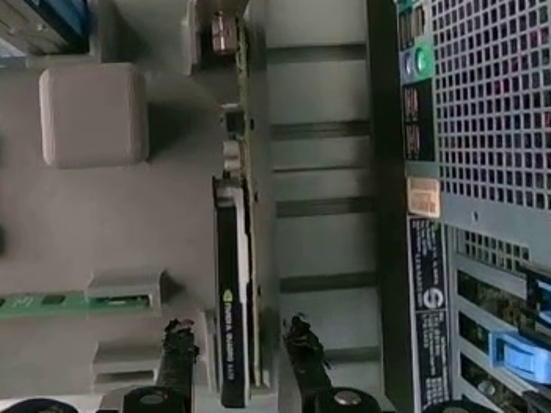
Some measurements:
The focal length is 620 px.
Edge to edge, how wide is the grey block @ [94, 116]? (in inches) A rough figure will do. approximately 1 in
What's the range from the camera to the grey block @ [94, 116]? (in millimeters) approximately 173 mm
